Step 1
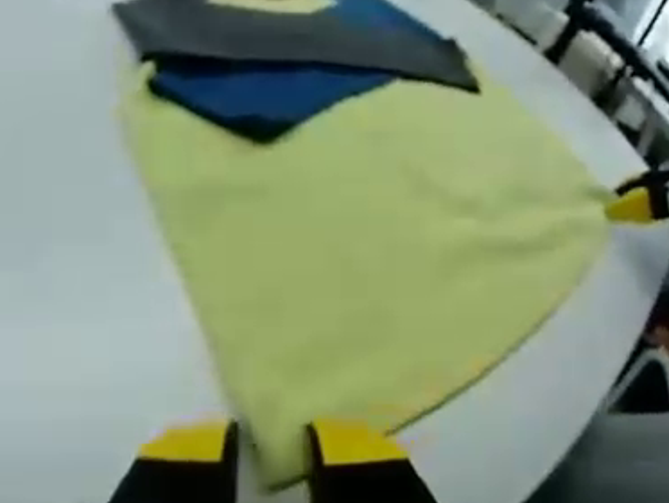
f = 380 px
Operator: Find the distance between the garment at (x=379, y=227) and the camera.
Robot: 18.6 centimeters.
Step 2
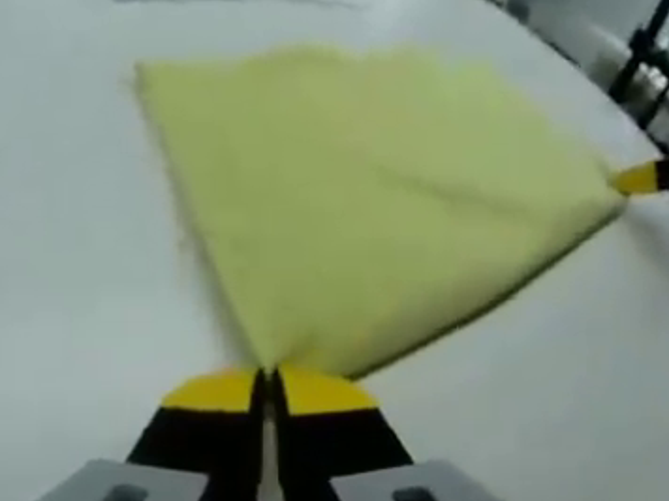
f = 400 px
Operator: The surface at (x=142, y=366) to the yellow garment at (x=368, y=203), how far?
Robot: 11.9 centimeters.
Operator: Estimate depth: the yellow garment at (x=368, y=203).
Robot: 18.3 centimeters.
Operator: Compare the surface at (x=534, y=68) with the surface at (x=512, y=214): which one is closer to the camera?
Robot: The surface at (x=512, y=214).
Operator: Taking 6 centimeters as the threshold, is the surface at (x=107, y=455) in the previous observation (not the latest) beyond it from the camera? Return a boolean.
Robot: True
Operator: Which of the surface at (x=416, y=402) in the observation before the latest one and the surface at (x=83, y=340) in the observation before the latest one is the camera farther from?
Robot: The surface at (x=416, y=402) in the observation before the latest one.
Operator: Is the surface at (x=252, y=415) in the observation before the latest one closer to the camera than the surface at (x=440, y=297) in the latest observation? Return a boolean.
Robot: True
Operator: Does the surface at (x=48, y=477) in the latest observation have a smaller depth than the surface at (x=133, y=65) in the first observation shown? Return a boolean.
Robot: True
